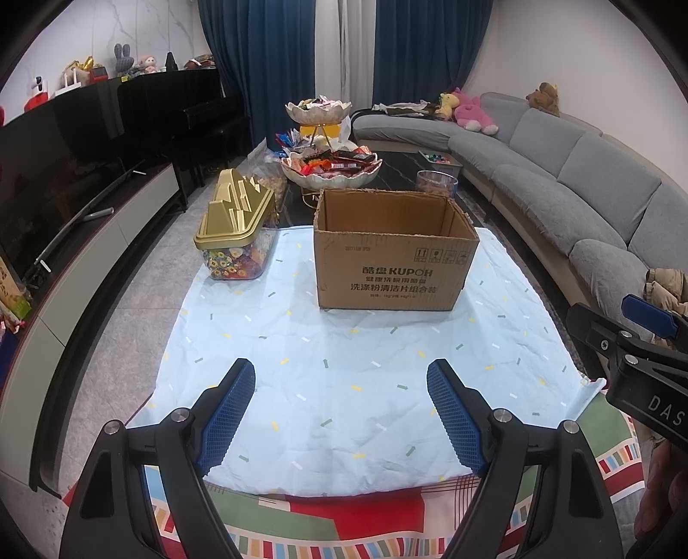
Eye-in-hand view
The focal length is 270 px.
How much distance separates the camera from the pale blue speckled cloth near (x=344, y=387)? Give it in centimeters. Return JSON.
Answer: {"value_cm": 34.1}
Farther one, the point at (x=266, y=421) or the point at (x=303, y=351)? Return JSON.
Answer: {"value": "point at (x=303, y=351)"}
Do you think the point at (x=360, y=357) or the point at (x=516, y=204) is closer to the camera? Return JSON.
Answer: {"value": "point at (x=360, y=357)"}
I want to know how far the point at (x=244, y=351) is from the pale blue speckled cloth near (x=344, y=387). Give it in centimeters. Return JSON.
Answer: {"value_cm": 16.0}
